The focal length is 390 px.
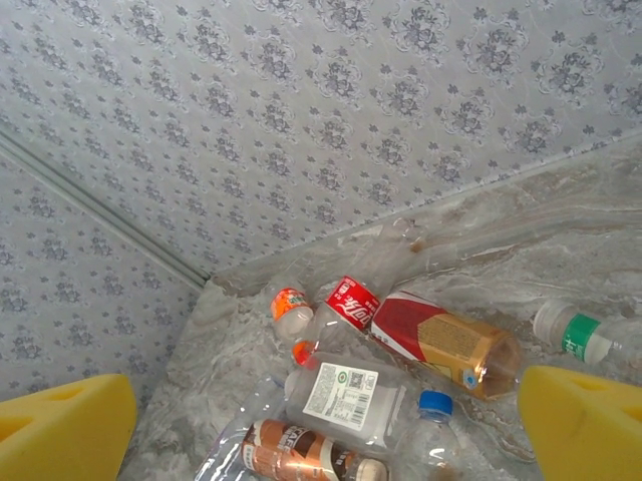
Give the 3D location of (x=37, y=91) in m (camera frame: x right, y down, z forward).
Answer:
(-0.467, -0.245, 0.635)

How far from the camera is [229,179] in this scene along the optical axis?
69.4 centimetres

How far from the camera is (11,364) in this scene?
2.166 feet

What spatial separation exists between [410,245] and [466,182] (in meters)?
0.126

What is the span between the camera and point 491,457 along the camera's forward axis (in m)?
0.340

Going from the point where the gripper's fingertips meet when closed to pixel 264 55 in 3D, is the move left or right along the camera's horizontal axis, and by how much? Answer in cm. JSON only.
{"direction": "left", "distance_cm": 7.6}

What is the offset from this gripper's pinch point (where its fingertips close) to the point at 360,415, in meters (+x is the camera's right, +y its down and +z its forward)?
(0.037, 0.138, 0.294)

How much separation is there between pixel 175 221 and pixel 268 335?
0.351 meters

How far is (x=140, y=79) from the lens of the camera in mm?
571

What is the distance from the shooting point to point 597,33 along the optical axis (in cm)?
39.8

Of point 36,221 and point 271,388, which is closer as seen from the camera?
point 271,388

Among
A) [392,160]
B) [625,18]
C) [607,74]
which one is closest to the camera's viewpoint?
[625,18]

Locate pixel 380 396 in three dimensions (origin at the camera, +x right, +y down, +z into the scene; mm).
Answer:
(58, 154, 387)

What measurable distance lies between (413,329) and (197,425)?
0.421m

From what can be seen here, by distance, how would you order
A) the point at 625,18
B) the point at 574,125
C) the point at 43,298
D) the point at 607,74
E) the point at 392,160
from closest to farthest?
the point at 625,18, the point at 607,74, the point at 574,125, the point at 392,160, the point at 43,298

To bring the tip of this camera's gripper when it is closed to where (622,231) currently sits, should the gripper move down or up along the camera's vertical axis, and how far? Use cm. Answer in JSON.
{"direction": "up", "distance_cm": 4.4}

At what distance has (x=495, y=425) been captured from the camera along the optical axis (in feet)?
1.161

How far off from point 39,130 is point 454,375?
0.798 m

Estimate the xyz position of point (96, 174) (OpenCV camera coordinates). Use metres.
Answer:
(-0.446, -0.131, 0.769)

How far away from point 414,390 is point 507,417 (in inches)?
3.48

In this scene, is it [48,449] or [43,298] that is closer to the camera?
[48,449]

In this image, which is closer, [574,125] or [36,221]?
[574,125]

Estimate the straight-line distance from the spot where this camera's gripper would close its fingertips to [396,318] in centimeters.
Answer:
33.6

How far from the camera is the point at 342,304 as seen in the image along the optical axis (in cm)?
49.4

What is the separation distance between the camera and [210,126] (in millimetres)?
611

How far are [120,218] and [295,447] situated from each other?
0.661 m

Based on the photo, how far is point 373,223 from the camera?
66.5 cm
